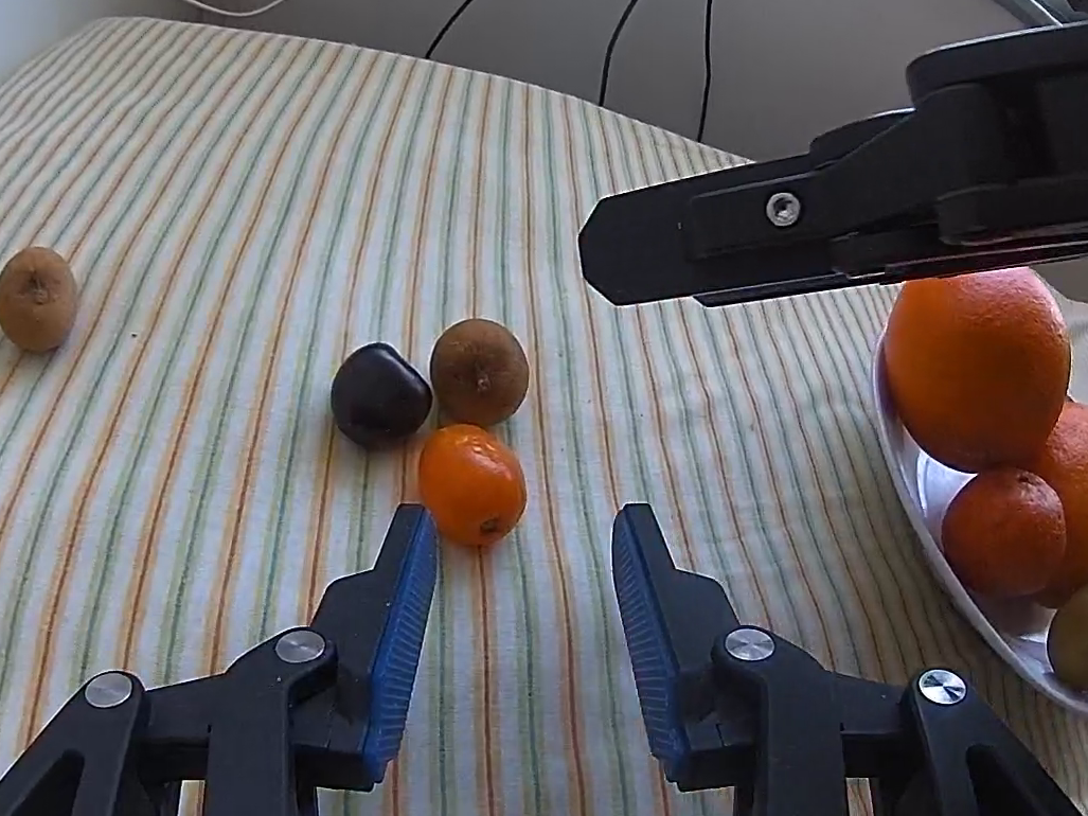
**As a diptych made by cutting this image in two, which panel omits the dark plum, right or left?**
Right

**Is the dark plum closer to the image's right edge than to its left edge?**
No

